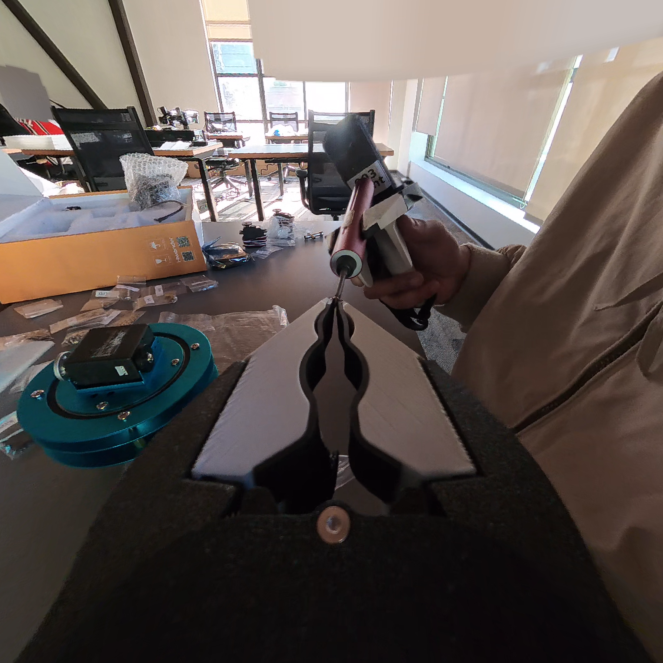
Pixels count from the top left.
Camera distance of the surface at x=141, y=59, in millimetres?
That's 4908 millimetres.
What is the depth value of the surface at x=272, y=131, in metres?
Around 3.769 metres.
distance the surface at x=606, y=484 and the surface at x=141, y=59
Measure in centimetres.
Close to 727.3 centimetres.
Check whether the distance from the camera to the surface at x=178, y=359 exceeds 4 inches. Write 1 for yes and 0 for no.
1
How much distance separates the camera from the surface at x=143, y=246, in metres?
That's 0.471 metres.
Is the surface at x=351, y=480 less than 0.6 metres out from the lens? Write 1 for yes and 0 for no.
1
